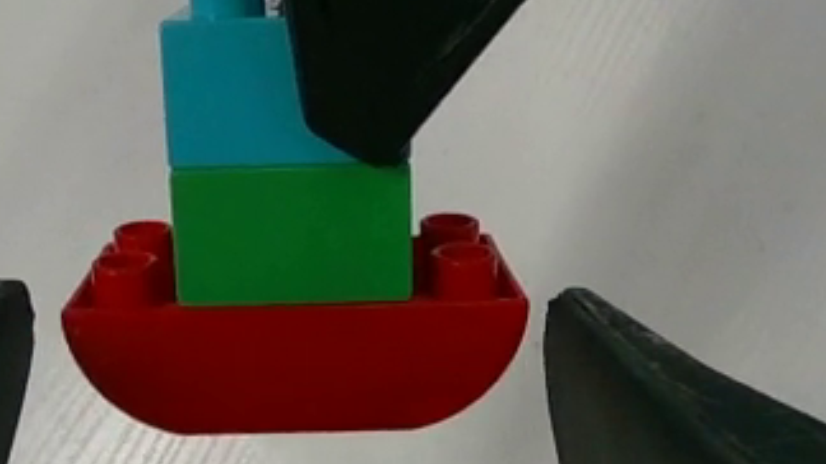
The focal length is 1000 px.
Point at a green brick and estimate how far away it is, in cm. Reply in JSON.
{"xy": [266, 235], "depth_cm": 12.2}
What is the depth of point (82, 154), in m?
0.360
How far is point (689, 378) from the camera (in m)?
0.105
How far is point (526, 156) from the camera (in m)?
0.335
